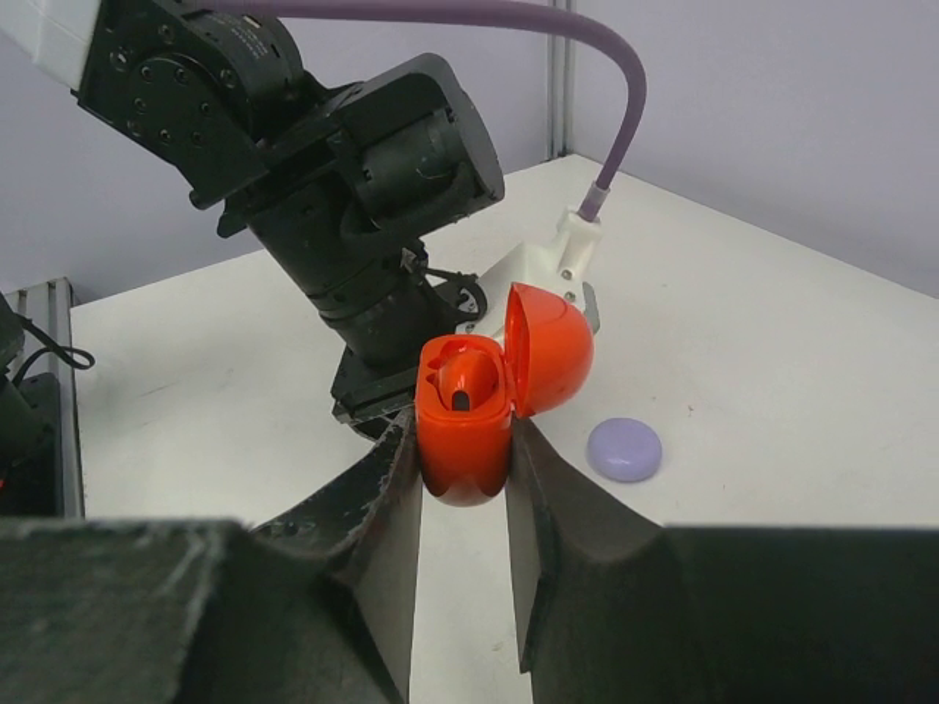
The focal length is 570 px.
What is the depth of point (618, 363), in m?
0.478
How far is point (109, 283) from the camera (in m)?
0.704
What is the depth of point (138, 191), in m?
0.669
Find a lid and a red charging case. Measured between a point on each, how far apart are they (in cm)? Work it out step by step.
Lid: at (549, 336), depth ≈ 11.4 cm
Red charging case: at (474, 385), depth ≈ 12.0 cm
Offset across the image ≈ 1.8 cm
Depth offset = 12.0 - 11.4 = 0.6 cm
Straight-line distance = sqrt(offset across the image^2 + depth offset^2) = sqrt(1.8^2 + 0.6^2) = 1.9 cm
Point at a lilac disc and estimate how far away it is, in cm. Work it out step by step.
Position in the image: (624, 448)
Edge pixels: (587, 450), (662, 450)
Size in pixels = 662 - 587 = 75 px
True size ≈ 4.9 cm
Depth = focal length * true size / size in pixels = 570 * 4.9 / 75 = 37.2 cm
